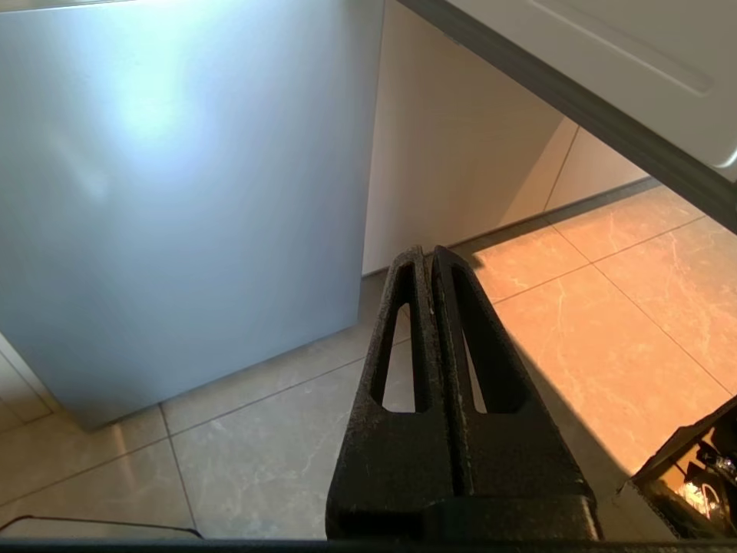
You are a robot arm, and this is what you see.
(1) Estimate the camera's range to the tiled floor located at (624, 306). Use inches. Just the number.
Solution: 48.6
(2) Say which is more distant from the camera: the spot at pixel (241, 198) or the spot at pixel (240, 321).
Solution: spot at pixel (240, 321)
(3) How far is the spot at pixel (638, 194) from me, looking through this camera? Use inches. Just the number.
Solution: 60.7
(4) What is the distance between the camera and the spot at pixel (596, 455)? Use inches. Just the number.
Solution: 38.5
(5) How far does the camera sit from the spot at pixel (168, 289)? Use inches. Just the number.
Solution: 31.7
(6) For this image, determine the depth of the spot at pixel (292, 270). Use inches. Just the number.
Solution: 36.0
